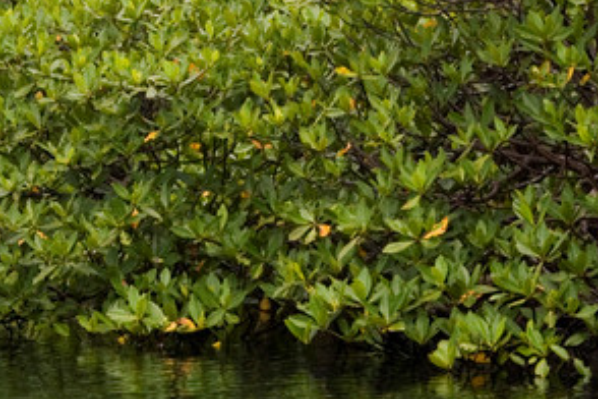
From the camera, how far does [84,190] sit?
36.5ft

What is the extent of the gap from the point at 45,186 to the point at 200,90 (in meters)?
1.25

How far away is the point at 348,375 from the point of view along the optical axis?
9.66 metres

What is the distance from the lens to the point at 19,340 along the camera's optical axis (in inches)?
443

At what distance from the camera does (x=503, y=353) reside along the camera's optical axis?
30.5ft

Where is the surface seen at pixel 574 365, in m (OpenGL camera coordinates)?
(1.50, -0.90, -9.25)

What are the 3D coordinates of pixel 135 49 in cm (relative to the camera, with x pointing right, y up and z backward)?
(-106, 97, -1098)

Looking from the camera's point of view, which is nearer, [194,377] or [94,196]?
[194,377]

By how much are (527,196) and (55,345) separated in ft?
11.8

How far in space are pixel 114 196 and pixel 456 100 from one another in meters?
2.45

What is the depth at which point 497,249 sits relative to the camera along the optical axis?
9.31 metres

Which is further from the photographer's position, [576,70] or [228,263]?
[228,263]

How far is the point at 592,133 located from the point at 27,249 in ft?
14.5

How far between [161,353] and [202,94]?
1623 mm

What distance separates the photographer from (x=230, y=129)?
33.8ft

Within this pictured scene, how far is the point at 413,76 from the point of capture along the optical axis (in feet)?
31.6

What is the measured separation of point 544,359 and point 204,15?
11.1 feet

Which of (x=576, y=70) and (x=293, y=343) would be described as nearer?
(x=576, y=70)

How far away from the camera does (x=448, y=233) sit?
970cm

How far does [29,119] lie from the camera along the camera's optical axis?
10.9 m

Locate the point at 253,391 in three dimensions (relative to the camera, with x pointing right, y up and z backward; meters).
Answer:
(-0.25, -1.04, -9.14)
